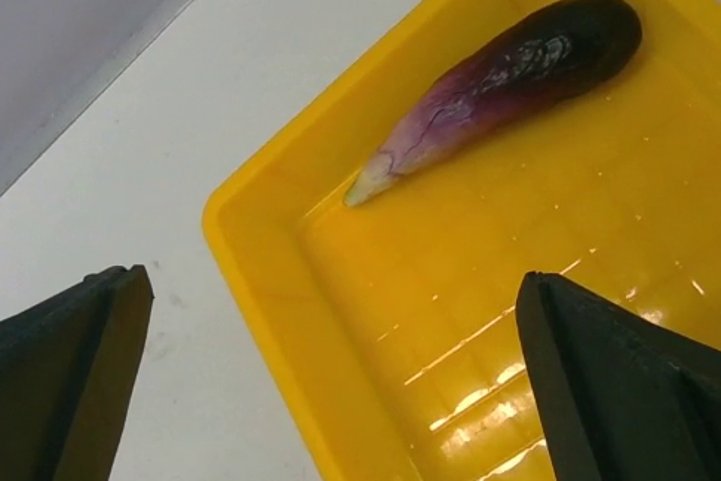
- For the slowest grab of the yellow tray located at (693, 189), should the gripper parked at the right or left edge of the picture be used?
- Left
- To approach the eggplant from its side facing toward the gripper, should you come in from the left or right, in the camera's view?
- Left
